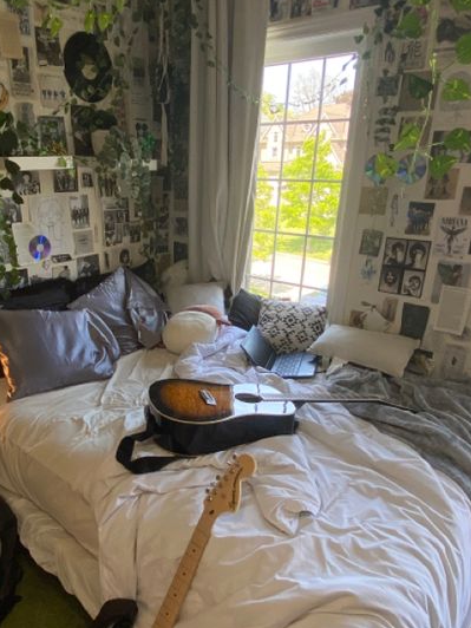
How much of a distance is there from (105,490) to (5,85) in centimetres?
172

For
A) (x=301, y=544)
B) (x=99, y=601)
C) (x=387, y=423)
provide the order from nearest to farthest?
1. (x=301, y=544)
2. (x=99, y=601)
3. (x=387, y=423)

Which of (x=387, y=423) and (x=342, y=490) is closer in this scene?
(x=342, y=490)

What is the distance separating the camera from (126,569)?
1.17 metres

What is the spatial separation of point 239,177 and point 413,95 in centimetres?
85

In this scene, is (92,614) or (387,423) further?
(387,423)

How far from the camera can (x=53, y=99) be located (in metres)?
2.23

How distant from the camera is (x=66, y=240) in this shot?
237 cm

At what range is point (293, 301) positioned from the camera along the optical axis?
2.55 meters

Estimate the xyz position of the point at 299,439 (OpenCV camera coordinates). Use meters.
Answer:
(0.19, 0.40, 1.56)

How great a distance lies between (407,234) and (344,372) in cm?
64

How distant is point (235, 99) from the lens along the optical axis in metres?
2.48

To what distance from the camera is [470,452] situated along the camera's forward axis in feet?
5.16

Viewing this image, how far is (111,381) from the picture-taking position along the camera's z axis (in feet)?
6.49

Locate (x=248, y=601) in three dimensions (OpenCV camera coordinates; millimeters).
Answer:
(23, 609, 1011)

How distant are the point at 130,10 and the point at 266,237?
4.38ft

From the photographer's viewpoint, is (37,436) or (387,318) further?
(387,318)

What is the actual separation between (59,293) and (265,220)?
3.77ft

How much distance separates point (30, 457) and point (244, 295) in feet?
4.62

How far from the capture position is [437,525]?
129 cm

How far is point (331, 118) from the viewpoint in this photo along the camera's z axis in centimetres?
240

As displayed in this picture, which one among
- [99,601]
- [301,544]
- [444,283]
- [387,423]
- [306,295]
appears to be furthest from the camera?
[306,295]

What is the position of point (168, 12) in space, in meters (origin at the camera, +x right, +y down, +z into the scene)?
(-0.36, -1.54, 2.60)
